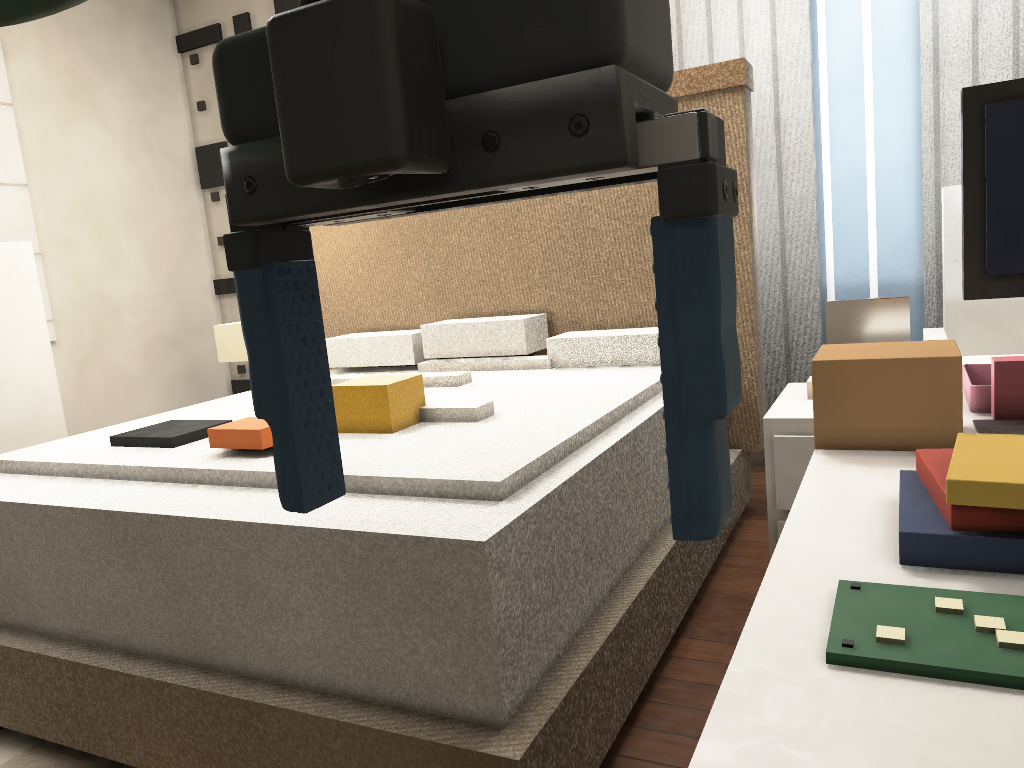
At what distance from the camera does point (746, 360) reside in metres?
2.933

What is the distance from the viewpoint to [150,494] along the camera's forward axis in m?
1.825

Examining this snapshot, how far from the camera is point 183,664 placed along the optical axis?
66.93 inches

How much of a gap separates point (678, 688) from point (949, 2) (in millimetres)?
2729

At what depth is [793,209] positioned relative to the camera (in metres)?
3.332

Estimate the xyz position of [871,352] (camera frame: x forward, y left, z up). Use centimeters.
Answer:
(120.9, -55.6, 4.9)

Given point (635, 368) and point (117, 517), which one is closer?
point (117, 517)

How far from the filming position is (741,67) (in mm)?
2748

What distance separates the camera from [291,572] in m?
1.509

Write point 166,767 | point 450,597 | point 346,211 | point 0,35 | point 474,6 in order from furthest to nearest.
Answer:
point 0,35 > point 166,767 > point 450,597 > point 346,211 > point 474,6

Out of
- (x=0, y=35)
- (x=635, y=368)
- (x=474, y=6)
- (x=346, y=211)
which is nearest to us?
(x=474, y=6)

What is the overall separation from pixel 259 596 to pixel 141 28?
4375mm

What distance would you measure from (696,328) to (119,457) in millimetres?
2217

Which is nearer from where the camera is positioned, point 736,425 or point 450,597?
point 450,597

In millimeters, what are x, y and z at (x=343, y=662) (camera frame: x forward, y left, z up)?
(1491, 322, -532)

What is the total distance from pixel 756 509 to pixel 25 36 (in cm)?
429.7

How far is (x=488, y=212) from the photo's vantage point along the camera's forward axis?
3.295 m

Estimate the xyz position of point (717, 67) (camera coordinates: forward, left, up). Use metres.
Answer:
(2.783, -0.732, 1.128)

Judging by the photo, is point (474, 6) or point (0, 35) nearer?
point (474, 6)

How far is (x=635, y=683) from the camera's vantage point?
70.74 inches

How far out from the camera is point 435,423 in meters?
2.128

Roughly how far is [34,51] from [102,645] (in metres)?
3.616

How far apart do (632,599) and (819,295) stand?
206.9 cm
